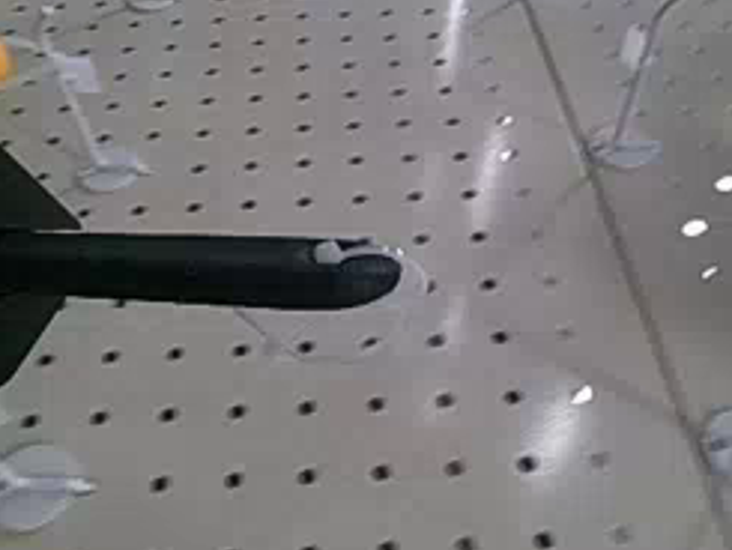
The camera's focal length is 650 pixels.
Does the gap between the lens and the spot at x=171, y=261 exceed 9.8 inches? no
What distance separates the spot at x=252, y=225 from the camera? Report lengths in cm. around 32.8 centimeters
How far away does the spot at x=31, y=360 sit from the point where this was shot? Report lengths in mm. around 281 millimeters
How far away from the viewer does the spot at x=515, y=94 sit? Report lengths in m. around 0.392 meters
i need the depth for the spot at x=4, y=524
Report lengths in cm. around 23.8 centimeters
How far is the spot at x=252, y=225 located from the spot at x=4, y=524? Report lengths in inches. around 6.6 inches
